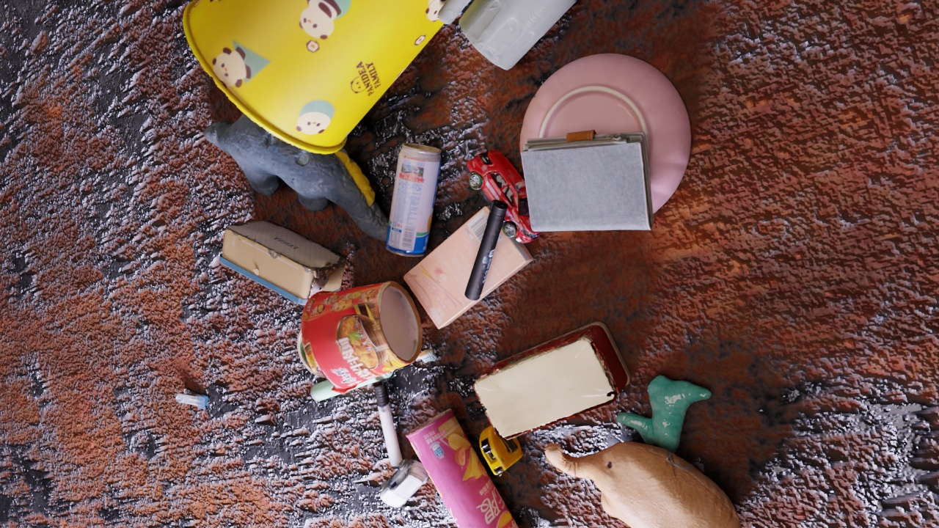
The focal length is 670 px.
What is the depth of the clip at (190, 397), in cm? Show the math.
Edge pixels: (175, 394), (208, 404)
True span across the view ≈ 5.8 cm
Span in pixels = √((208 − 175)² + (404 − 394)²) = 34 px
Distance = focal length × true span / span in pixels = 670 × 5.8 / 34 = 114.3 cm
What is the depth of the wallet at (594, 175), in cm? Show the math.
Edge pixels: (524, 179), (649, 180)
True span across the view ≈ 13.0 cm
Span in pixels = √((649 − 524)² + (180 − 179)²) = 125 px
Distance = focal length × true span / span in pixels = 670 × 13.0 / 125 = 69.7 cm
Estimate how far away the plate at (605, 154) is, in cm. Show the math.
Edge pixels: (605, 53), (605, 230)
True span across the view ≈ 19.1 cm
Span in pixels = 230 − 53 = 177 px
Distance = focal length × true span / span in pixels = 670 × 19.1 / 177 = 72.3 cm
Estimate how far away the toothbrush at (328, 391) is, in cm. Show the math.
Edge pixels: (310, 394), (435, 354)
True span across the view ≈ 18.3 cm
Span in pixels = √((435 − 310)² + (394 − 354)²) = 131 px
Distance = focal length × true span / span in pixels = 670 × 18.3 / 131 = 93.6 cm
